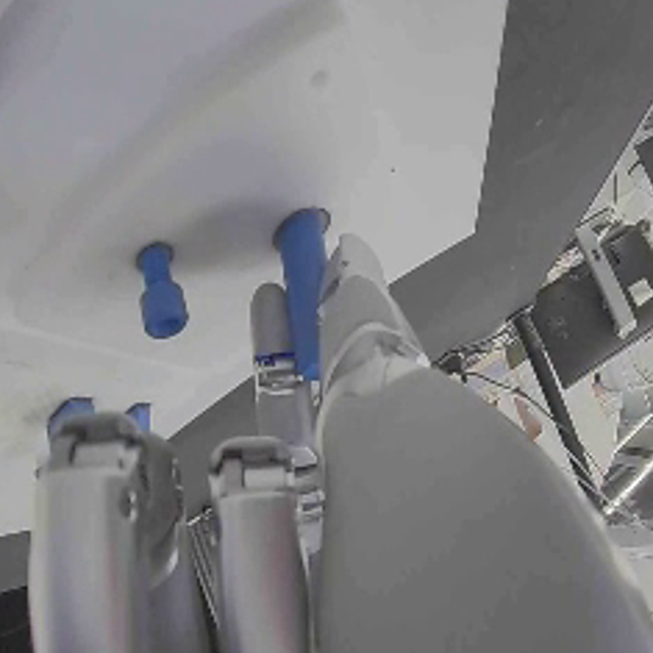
What depth does the camera see the blue peg seen at (295, 287) at? Report lengths in centimeters.
Around 12.9 centimetres.
